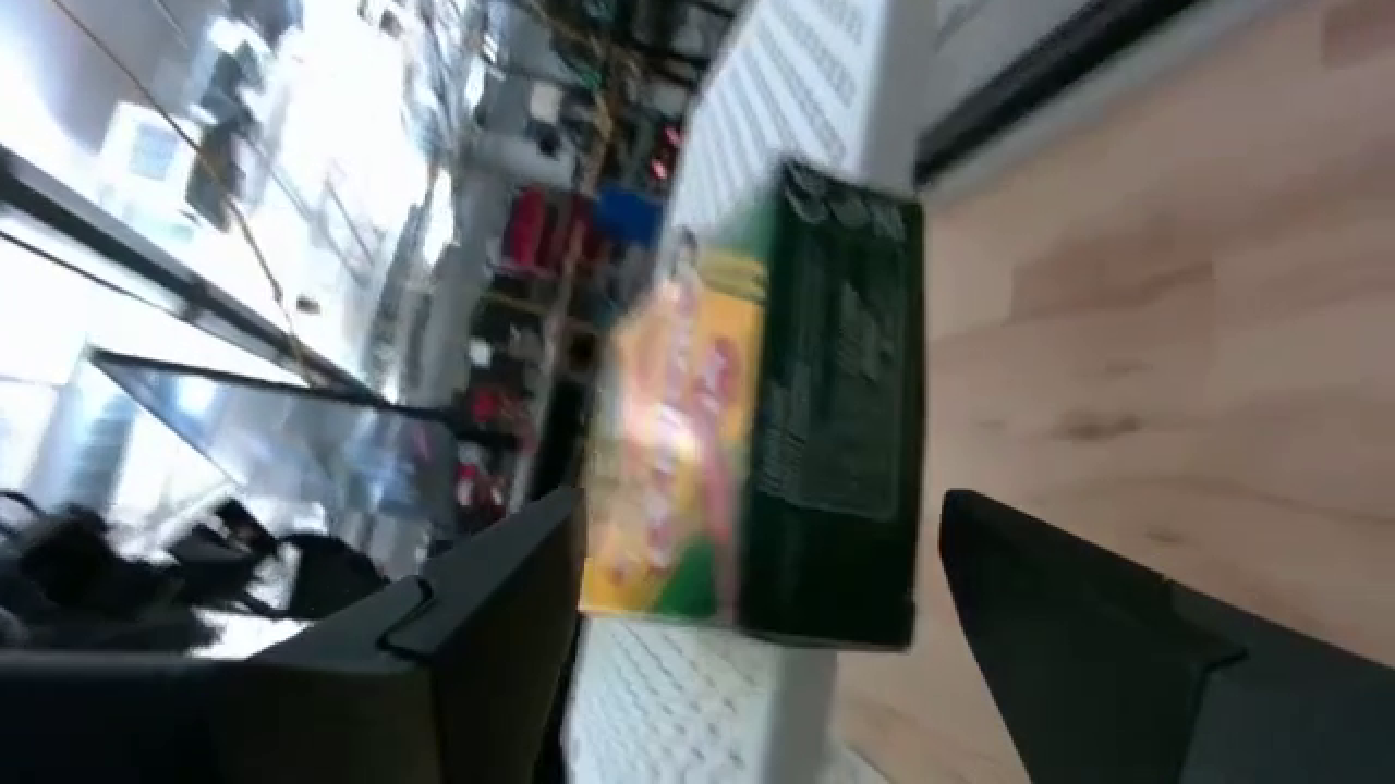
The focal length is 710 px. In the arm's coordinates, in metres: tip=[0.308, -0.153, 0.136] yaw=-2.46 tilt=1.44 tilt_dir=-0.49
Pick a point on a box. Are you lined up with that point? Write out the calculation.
Box: at (753, 460)
Where the gripper would land if lowered vertically: (765, 514)
Gap right in the image ≈ 0.017 m
Gap up in the image ≈ -0.005 m (as if seen from straight overhead; perspective puts the point's pixel above the landing spot)
Image right, in the arm's axes = (cos(yaw), sin(yaw)) = (cos(-2.46), sin(-2.46)) = (-0.777, -0.630)
Image up, in the arm's axes = (-sin(yaw), cos(yaw)) = (0.630, -0.777)
Move = gap right * image right + gap up * image up = 0.017 * (-0.777, -0.630) + (-0.005) * (0.630, -0.777) = (-0.016, -0.007) m
Target = tip + move = (0.308, -0.153) + (-0.016, -0.007) = (0.292, -0.160) m
Length of the move = sqrt((-0.016)^2 + (-0.007)^2) = 0.017 m
Lined up (within 0.02 m)? 0.017 < 0.02, so yes
